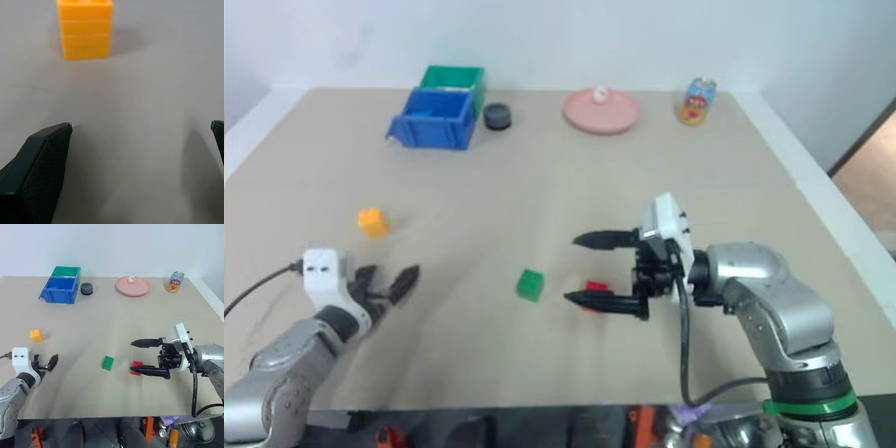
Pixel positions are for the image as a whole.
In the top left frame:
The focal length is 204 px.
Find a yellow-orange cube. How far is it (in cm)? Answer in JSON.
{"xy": [86, 26], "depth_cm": 12.1}
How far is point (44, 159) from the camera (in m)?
0.068
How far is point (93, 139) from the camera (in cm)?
10.2
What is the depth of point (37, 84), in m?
0.122
